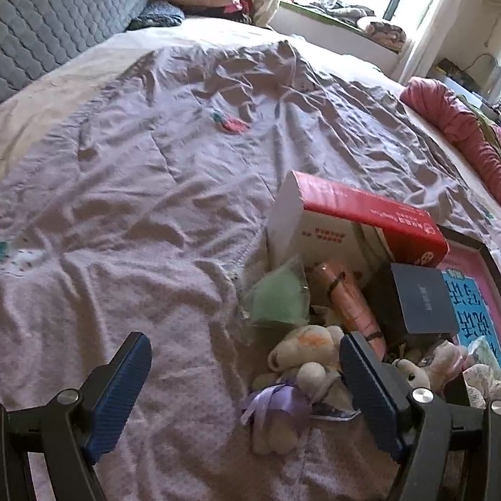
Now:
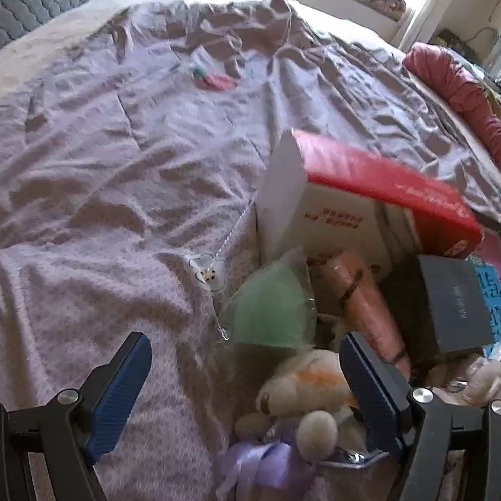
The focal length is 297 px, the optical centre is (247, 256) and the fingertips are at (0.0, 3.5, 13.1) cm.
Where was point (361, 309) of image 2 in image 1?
[343, 297]
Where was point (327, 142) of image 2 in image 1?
[320, 180]
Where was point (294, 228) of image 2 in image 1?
[294, 243]
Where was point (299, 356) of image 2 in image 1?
[299, 328]
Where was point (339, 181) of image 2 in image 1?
[326, 208]
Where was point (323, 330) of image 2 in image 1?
[317, 317]
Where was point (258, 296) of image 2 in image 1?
[268, 290]
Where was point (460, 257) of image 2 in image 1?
[429, 266]
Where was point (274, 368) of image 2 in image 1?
[281, 338]
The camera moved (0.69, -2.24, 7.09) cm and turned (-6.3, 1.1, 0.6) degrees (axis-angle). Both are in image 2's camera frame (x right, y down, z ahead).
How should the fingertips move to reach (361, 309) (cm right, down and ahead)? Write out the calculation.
In image 1: (343, 297)
Lens distortion: small
With the camera's turn undone = (343, 297) rotated by (6.3, -1.1, -0.6) degrees = (336, 263)
Disparity in y = 263 − 309 = -46 px
Pixels from centre = 263 − 256 = 7 px
Depth = (focal length × move down − pixels from centre × move ahead) ÷ disparity = (297 × (-2.24) − 7 × 7.09) ÷ (-46) = (-665.28 − 49.63) ÷ (-46) = -714.91 ÷ (-46) = 15.5 cm
Right of the camera ≈ 6.4 cm
Down from the camera ≈ 3.0 cm
From the fingertips = (right, down, depth) − fingertips = (6.4, 3.0, 15.5) − (0.0, 3.5, 13.1) = (6.4, -0.5, 2.4) cm
Would closing now pinch that exact spot? no
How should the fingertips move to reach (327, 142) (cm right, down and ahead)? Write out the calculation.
In image 1: (320, 180)
Lens distortion: too large to triangulate
Depth by eye ≈ 18.9 cm
Right of the camera ≈ 5.5 cm
Down from the camera ≈ -7.9 cm
From the fingertips = (right, down, depth) − fingertips = (5.5, -7.9, 18.9) − (0.0, 3.5, 13.1) = (5.5, -11.4, 5.8) cm
Would closing now pinch that exact spot? no
